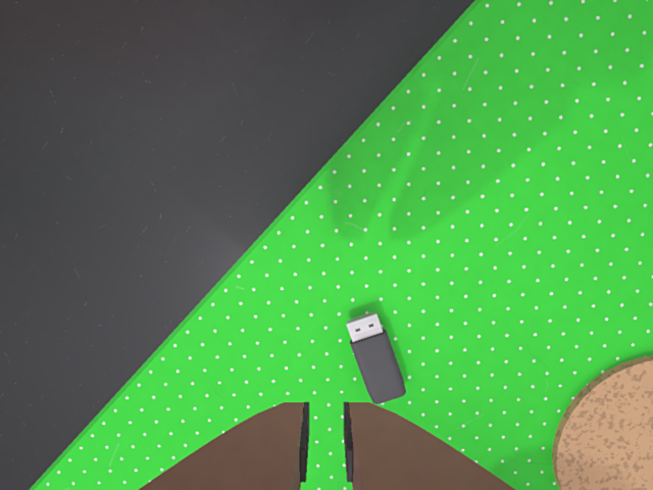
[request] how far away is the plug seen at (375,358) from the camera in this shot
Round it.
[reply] Approx. 18 centimetres.
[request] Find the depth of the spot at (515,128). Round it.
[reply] Approx. 17 centimetres.
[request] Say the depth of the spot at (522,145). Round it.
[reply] Approx. 17 centimetres.
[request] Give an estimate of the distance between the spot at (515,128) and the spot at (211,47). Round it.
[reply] Approx. 82 centimetres.
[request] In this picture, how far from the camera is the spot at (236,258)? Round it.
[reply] Approx. 91 centimetres.
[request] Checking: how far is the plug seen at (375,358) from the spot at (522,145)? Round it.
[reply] Approx. 11 centimetres.
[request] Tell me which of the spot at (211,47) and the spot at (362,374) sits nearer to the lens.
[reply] The spot at (362,374).
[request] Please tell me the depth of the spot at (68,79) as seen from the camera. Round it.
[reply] Approx. 85 centimetres.
